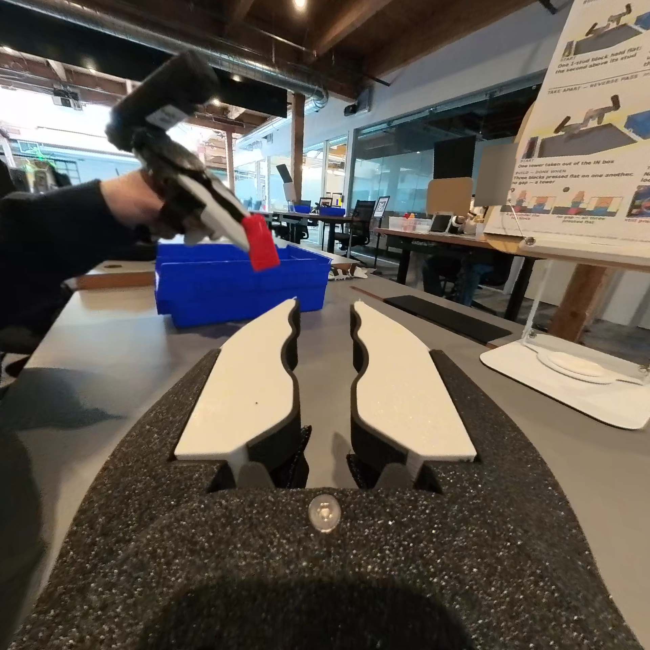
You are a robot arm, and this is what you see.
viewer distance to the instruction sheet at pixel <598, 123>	34.0 centimeters
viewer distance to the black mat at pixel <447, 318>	55.3 centimeters
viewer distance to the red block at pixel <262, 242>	30.2 centimeters
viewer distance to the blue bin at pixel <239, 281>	43.8 centimeters
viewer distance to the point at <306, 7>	373.1 centimeters
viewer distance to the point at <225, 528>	4.6 centimeters
